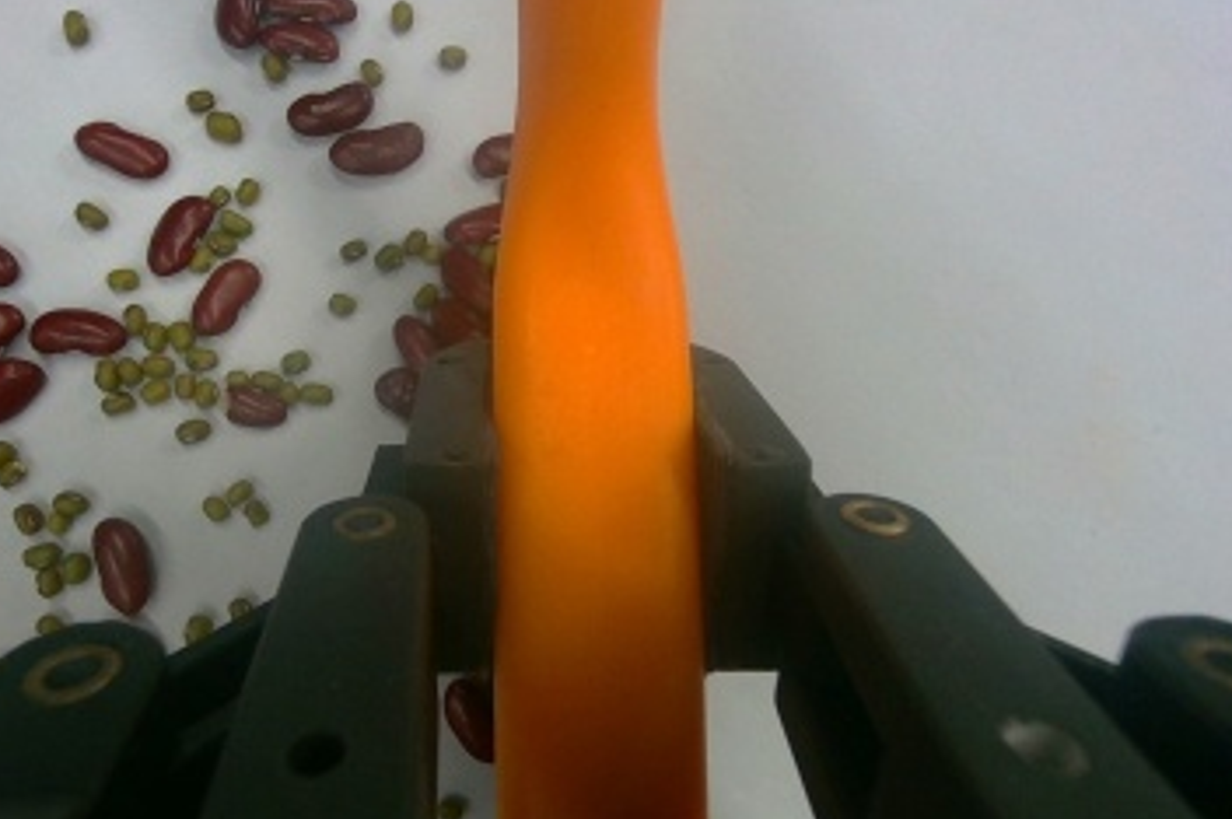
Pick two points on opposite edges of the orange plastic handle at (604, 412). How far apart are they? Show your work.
Real size ≈ 2.0 cm
Endpoints: (496, 415), (692, 411)
Size in the image = √((692 - 496)² + (415 - 411)²) = 196 px
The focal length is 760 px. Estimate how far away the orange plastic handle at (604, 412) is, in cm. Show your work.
Distance from the camera = focal length × real size / size in the image = 760 × 2.0 / 196 = 7.8 cm
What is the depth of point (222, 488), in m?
0.137
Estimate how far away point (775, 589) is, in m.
0.077
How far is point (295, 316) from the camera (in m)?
0.142
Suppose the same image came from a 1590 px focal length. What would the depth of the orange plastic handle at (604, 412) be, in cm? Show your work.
Distance from the camera = focal length × real size / size in the image = 1590 × 2.0 / 196 = 16.2 cm
